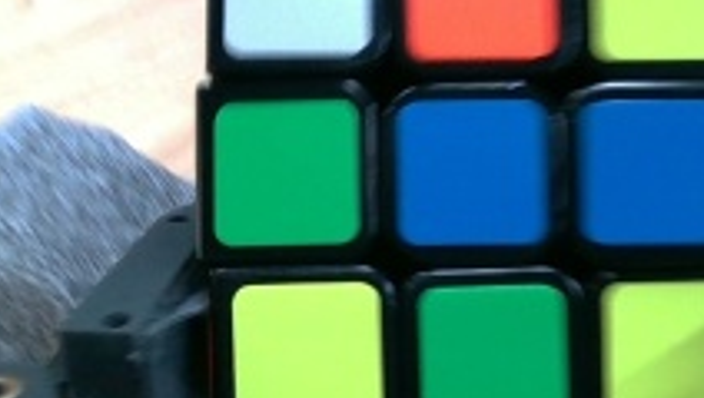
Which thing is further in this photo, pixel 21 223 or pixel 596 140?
pixel 21 223

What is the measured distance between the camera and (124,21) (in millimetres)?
389

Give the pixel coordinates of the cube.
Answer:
(479, 174)

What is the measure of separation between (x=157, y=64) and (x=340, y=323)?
1.039ft

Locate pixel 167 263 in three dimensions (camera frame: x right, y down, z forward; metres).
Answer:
(-0.022, 0.008, 0.089)

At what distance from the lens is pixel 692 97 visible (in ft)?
0.24

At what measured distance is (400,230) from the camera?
80 millimetres

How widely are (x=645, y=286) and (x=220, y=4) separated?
2.18 inches

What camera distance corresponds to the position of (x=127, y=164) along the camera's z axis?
272mm

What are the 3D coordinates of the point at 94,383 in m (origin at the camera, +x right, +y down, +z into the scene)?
(-0.026, 0.019, 0.074)

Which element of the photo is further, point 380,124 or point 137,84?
point 137,84

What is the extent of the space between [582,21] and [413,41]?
0.02m

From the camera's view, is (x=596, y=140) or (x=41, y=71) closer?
(x=596, y=140)

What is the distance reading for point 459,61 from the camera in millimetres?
78

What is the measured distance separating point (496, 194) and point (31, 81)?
28.0cm

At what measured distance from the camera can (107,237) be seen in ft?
0.81

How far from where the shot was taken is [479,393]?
0.263 feet

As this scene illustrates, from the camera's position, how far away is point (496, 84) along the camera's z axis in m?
0.08
